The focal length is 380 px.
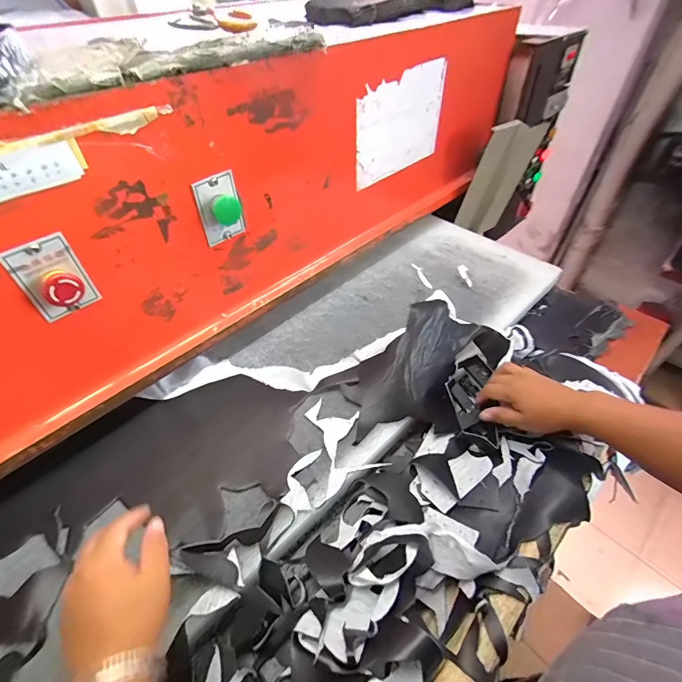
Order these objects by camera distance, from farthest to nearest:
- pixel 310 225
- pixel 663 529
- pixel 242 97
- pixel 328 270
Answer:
pixel 663 529
pixel 328 270
pixel 310 225
pixel 242 97

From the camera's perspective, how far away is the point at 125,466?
512 millimetres

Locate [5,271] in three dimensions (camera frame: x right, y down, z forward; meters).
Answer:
(-0.335, -0.070, 0.380)

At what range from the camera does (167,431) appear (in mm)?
548

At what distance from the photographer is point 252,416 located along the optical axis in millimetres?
565

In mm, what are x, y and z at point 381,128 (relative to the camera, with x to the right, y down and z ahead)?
(71, -369, 662)

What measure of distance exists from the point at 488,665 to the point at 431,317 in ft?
1.437

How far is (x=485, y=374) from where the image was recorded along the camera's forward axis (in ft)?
1.980

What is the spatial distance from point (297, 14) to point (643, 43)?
1.120m

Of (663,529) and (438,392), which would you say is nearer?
(438,392)

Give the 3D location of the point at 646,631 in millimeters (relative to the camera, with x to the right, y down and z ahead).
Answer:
(170, 162, 213)

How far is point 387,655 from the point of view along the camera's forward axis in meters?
0.363

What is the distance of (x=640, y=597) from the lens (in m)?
1.297

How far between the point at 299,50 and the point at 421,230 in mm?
530

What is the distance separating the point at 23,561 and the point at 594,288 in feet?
8.153

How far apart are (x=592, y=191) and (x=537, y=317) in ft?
4.517

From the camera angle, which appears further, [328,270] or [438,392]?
[328,270]

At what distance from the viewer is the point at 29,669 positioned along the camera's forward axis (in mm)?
364

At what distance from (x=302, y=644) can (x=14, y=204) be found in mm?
518

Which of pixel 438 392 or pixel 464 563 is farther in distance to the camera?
pixel 438 392

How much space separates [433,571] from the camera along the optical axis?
432 mm

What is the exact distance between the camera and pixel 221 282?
1.908 ft

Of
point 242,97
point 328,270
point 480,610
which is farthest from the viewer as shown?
point 328,270
